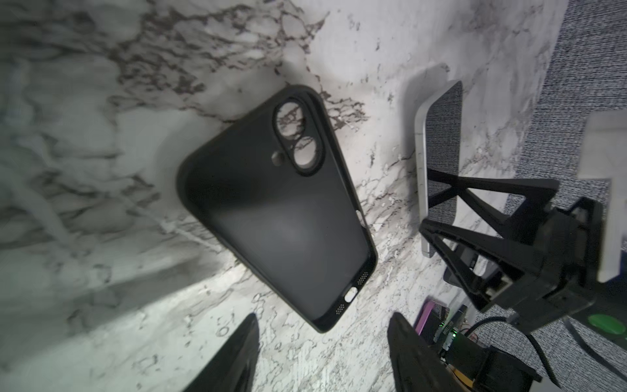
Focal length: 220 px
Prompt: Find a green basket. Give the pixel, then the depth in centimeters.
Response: I don't see the green basket anywhere in the frame.

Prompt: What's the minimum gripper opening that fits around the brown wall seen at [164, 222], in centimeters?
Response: I don't see any brown wall in this image.

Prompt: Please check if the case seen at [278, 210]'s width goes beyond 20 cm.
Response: nope

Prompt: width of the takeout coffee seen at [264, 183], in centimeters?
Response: I can't tell, because I don't see any takeout coffee.

